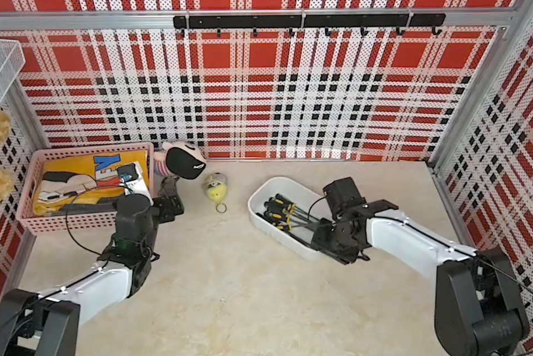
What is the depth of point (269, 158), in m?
1.297
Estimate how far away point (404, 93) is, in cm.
110.3
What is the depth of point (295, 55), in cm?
102.1
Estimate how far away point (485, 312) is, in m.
0.516
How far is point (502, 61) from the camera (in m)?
0.975
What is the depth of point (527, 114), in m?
0.907
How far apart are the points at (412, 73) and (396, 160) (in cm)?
30.5
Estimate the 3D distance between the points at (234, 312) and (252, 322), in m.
0.048
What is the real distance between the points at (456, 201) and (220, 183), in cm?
69.3
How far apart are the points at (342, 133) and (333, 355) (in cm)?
65.2
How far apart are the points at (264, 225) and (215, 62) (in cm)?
43.0
